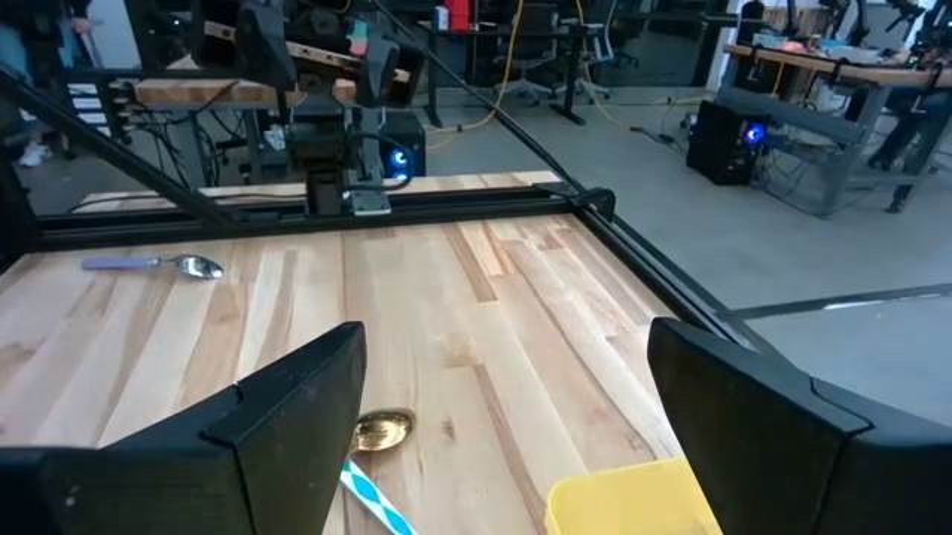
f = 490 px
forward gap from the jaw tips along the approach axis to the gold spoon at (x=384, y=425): 218 mm
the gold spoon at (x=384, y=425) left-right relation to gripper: left
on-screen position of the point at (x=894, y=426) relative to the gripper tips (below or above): below
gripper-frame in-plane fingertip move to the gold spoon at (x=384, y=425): left by 82 mm / down by 198 mm
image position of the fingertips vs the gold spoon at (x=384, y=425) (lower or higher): higher
